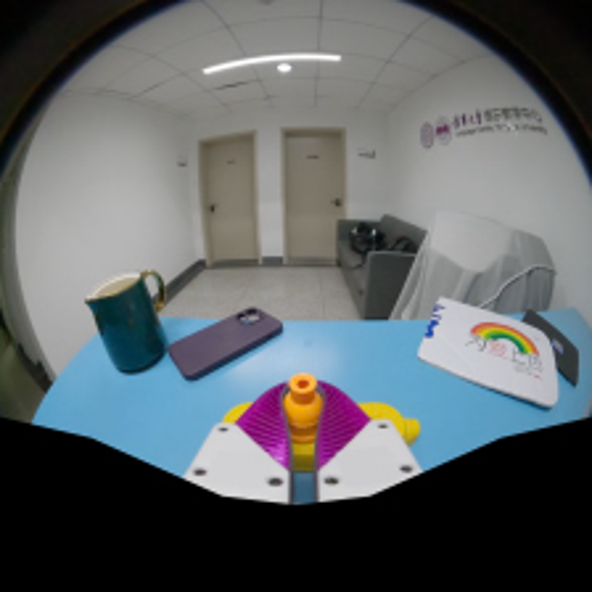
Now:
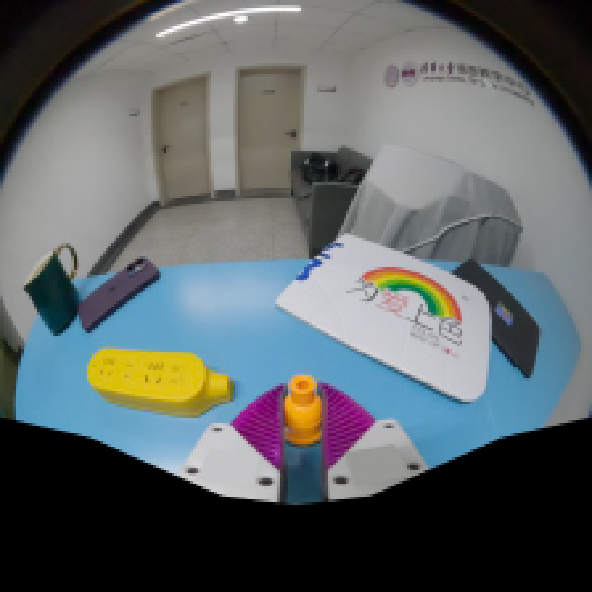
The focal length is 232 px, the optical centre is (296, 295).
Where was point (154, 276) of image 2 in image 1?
[278, 328]
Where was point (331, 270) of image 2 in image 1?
[447, 328]
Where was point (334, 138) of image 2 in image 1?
[377, 207]
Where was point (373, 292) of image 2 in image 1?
[483, 342]
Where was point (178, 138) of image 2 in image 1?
[226, 199]
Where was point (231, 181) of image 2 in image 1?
[278, 248]
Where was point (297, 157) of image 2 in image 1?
[344, 226]
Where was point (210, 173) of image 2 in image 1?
[257, 237]
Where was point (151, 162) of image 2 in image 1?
[199, 219]
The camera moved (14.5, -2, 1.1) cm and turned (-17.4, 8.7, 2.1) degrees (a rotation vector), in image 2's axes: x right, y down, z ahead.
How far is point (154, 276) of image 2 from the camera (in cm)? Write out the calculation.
Same point in image 1: (278, 328)
Lens distortion: too large to triangulate
Depth ~ 31.5 cm
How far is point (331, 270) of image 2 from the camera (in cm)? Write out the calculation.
Same point in image 1: (447, 328)
Lens distortion: too large to triangulate
Depth ~ 34.3 cm
